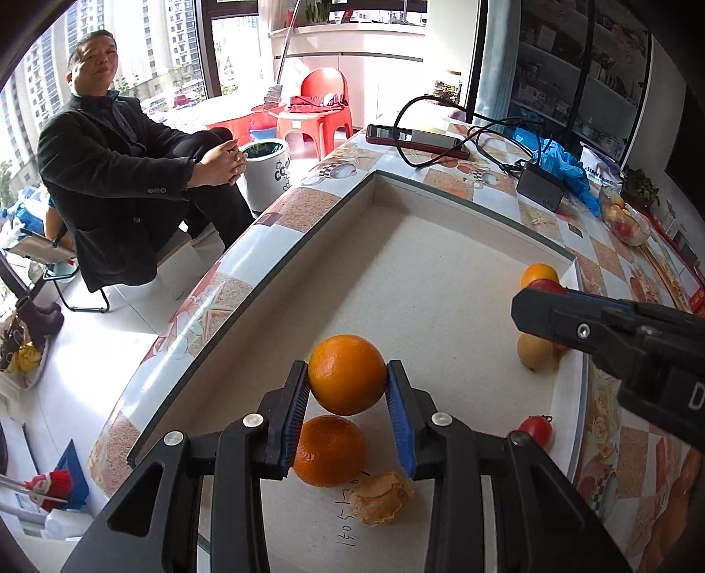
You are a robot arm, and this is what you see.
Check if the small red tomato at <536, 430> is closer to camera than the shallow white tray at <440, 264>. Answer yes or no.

Yes

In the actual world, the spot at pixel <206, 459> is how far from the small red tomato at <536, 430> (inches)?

Roughly 6.1 inches

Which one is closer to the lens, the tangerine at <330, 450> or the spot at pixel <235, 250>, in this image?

The tangerine at <330, 450>

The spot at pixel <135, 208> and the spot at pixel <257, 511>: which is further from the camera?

The spot at pixel <135, 208>

